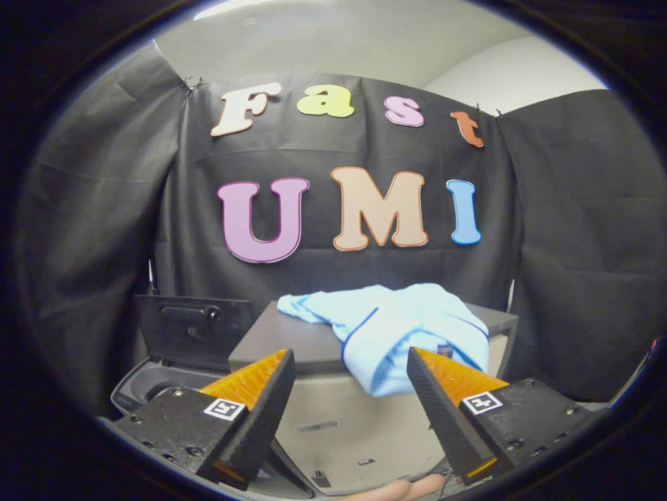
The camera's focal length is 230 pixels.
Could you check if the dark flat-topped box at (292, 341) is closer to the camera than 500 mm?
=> yep
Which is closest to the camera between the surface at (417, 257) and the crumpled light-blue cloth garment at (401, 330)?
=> The crumpled light-blue cloth garment at (401, 330), it seems.
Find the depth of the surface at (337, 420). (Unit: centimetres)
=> It's 19.5 cm away.
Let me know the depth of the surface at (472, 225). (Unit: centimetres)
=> The surface at (472, 225) sits about 75.7 cm away.
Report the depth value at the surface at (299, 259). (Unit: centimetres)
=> About 69.4 cm.
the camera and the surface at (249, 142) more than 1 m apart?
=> nope
